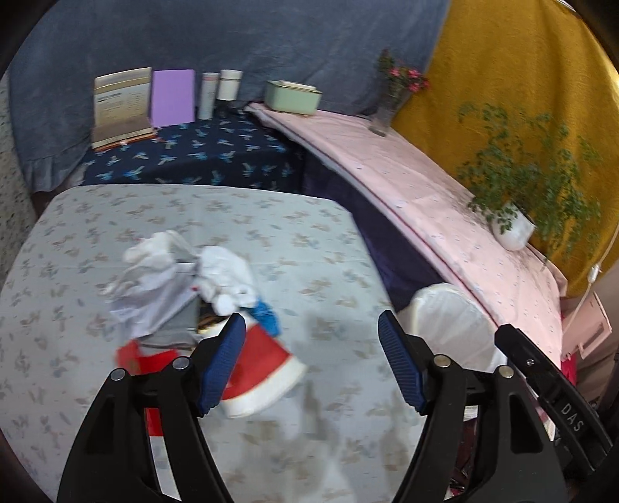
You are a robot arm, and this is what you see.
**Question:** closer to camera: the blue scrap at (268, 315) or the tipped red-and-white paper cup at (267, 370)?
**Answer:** The tipped red-and-white paper cup is closer to the camera.

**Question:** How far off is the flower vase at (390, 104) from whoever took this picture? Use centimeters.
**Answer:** Its depth is about 92.4 centimeters.

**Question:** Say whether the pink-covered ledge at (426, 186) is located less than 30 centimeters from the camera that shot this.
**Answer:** No

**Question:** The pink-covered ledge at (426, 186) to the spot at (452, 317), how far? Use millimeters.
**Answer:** roughly 447 millimeters

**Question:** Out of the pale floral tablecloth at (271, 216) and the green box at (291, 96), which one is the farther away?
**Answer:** My answer is the green box.

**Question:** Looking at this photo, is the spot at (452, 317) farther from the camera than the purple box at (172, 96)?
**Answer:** No

